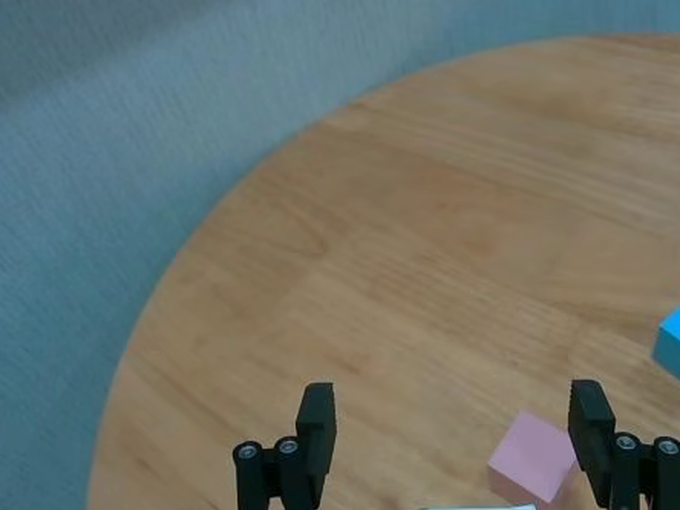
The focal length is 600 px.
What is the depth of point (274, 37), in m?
0.44
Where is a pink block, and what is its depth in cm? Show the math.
Pixel: (532, 464)
Opposite edges: (498, 447), (564, 480)
Span in the image = sqrt((564 - 498)^2 + (480 - 447)^2) = 74 px
Physical span ≈ 3.0 cm
Depth = focal length * physical span / span in the image = 600 * 3.0 / 74 = 24.3 cm
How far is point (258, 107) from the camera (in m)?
0.46
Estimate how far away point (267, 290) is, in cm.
38.1
